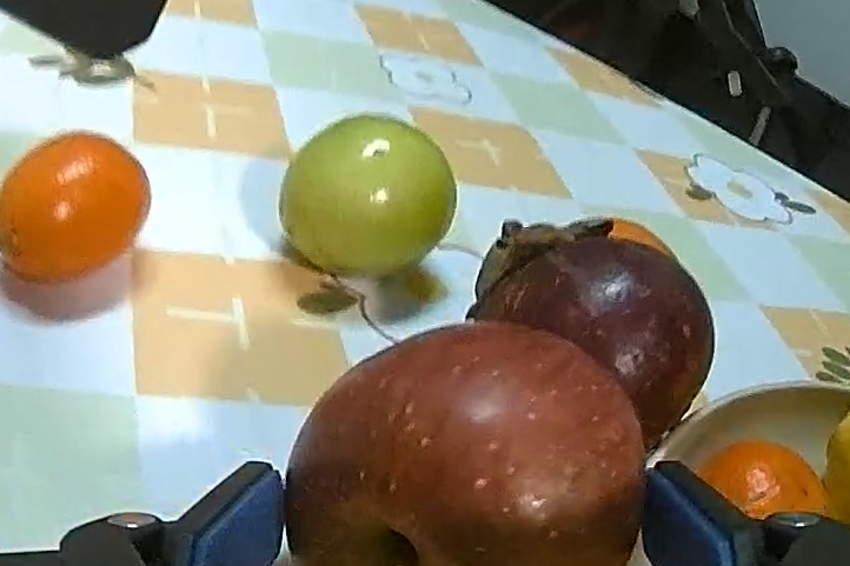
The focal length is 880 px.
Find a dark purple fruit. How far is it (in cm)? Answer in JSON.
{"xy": [611, 312], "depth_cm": 18.9}
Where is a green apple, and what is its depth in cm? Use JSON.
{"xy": [366, 194], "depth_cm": 22.9}
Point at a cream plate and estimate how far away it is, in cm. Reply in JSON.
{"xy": [746, 412], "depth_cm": 22.1}
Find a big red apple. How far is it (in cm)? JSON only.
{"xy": [470, 494], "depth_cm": 11.6}
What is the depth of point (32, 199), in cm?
19.3
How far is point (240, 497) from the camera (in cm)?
11.7
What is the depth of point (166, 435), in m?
0.186
